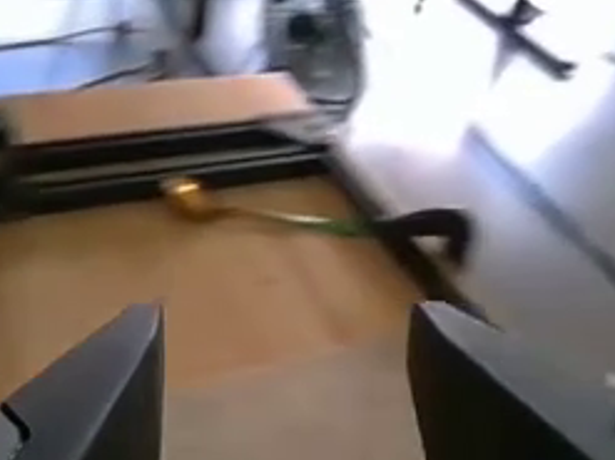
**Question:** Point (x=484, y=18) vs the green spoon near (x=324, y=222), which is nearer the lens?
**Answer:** the green spoon near (x=324, y=222)

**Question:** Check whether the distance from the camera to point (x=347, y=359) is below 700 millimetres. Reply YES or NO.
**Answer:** YES

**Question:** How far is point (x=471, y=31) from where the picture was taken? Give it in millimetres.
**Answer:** 3313 millimetres

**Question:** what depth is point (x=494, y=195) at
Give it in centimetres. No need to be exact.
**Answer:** 238 centimetres

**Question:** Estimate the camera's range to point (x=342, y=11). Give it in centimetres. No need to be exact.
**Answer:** 238 centimetres

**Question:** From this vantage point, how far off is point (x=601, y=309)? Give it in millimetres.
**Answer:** 2074 millimetres

